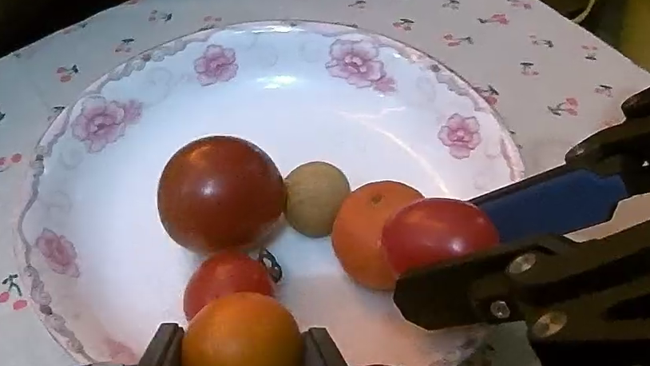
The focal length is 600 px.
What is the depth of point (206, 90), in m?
0.262
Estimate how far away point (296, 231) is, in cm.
21.9
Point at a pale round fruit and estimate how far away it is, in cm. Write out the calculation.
Location: (316, 197)
Opposite edges: (296, 230), (328, 163)
Size in the image = sqrt((328 - 296)^2 + (230 - 163)^2) = 74 px
True size ≈ 2.6 cm
Distance = focal length * true size / size in the image = 600 * 2.6 / 74 = 21.1 cm
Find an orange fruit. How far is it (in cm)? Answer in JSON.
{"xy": [243, 352], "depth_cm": 14.1}
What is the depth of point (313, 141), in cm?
24.7
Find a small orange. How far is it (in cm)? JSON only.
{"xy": [370, 229], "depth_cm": 18.4}
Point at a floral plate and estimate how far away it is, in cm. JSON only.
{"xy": [287, 81], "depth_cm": 26.3}
